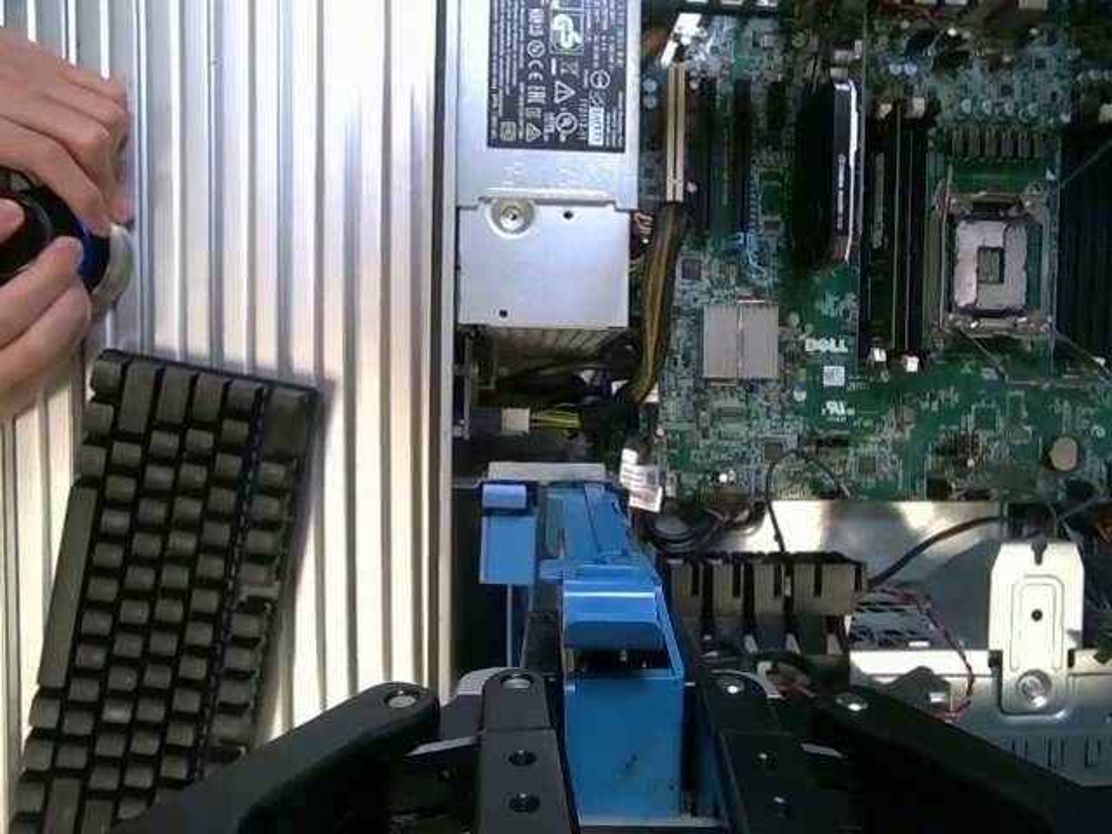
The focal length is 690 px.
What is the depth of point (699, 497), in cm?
40.6
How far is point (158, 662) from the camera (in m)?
0.38
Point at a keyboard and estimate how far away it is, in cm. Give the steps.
Location: (157, 572)
Edge pixels: (53, 589), (275, 630)
Size in the image = sqrt((275 - 53)**2 + (630 - 589)**2) = 226 px
True size ~ 12.3 cm
Distance = focal length * true size / size in the image = 690 * 12.3 / 226 = 37.6 cm
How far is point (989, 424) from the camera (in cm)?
41.5
